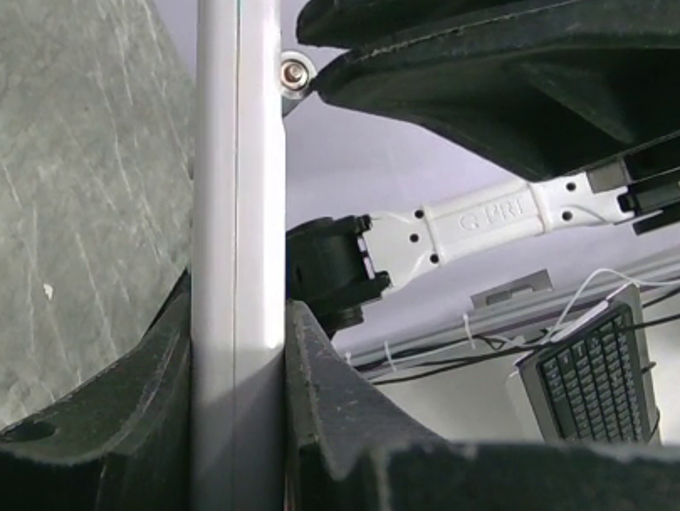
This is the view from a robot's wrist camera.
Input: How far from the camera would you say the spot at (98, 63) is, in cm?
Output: 51.9 centimetres
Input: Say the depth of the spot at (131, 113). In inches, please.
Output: 21.6 inches
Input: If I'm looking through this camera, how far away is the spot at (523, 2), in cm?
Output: 12.0 centimetres
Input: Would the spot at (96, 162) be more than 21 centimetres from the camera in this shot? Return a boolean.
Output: true
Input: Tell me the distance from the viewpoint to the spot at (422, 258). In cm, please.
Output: 50.9 centimetres
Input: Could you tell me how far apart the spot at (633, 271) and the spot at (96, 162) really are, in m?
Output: 0.657 metres
